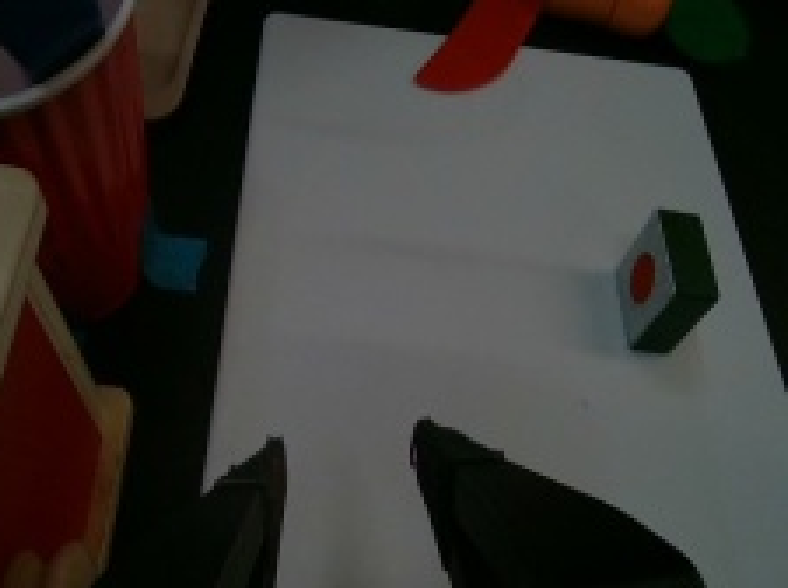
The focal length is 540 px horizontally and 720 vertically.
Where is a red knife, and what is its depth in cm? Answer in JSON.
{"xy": [488, 40], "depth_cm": 31.6}
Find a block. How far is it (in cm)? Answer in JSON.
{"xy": [663, 281], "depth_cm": 22.6}
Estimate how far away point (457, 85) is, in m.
0.30
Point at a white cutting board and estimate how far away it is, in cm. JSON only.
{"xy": [404, 253], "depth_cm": 25.7}
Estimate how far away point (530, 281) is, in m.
0.26
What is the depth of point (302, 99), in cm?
28.9
